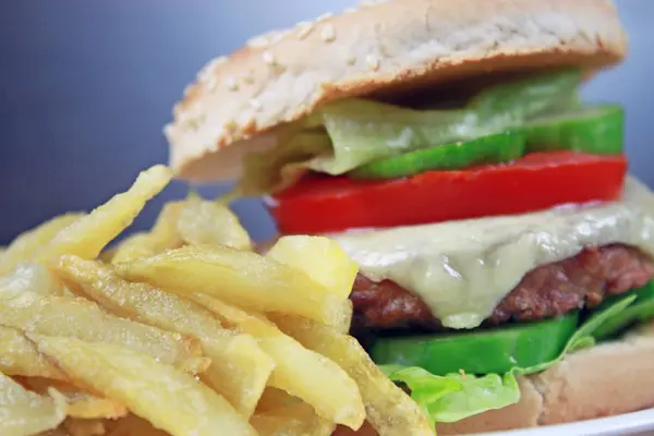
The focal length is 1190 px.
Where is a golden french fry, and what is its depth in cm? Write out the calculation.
Position in the image: (240, 280)
Endpoints: (118, 265), (351, 306)
Size in pixels = sqrt((351 - 118)^2 + (306 - 265)^2) = 237 px
True size ≈ 3.9 cm
Depth = focal length * true size / size in pixels = 1190 * 3.9 / 237 = 19.6 cm
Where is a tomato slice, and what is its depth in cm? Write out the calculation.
Position in the image: (447, 194)
Endpoints: (270, 210), (624, 174)
Size in pixels = sqrt((624 - 270)^2 + (210 - 174)^2) = 356 px
True size ≈ 7.0 cm
Depth = focal length * true size / size in pixels = 1190 * 7.0 / 356 = 23.4 cm
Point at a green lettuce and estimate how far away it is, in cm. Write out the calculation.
Position in the image: (398, 129)
Endpoints: (244, 165), (578, 83)
Size in pixels = sqrt((578 - 244)^2 + (165 - 83)^2) = 344 px
True size ≈ 6.9 cm
Depth = focal length * true size / size in pixels = 1190 * 6.9 / 344 = 23.9 cm
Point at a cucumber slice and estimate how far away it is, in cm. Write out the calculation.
Position in the image: (480, 349)
Endpoints: (373, 358), (569, 338)
Size in pixels = sqrt((569 - 373)^2 + (358 - 338)^2) = 197 px
True size ≈ 3.7 cm
Depth = focal length * true size / size in pixels = 1190 * 3.7 / 197 = 22.4 cm
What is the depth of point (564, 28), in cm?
23.1
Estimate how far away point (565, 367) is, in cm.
22.4
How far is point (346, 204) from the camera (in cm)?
23.8
